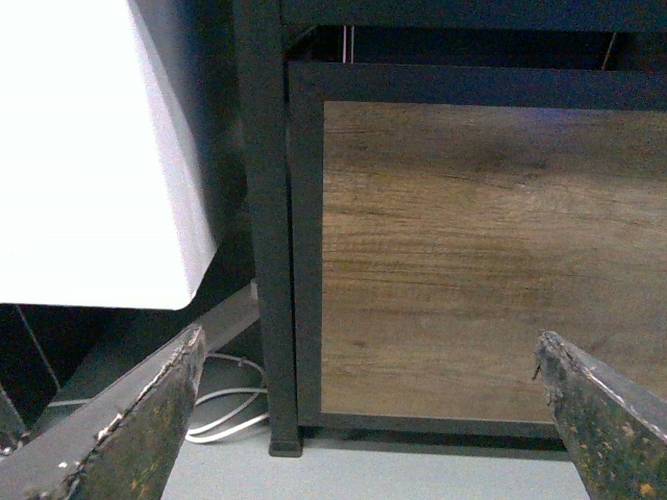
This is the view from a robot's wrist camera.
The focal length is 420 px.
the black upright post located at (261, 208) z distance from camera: 37.4 centimeters
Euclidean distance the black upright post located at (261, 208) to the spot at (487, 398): 36.5 centimeters
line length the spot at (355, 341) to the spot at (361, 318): 3.6 centimeters
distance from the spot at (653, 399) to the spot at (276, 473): 63.0 centimeters
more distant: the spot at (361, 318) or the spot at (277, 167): the spot at (361, 318)
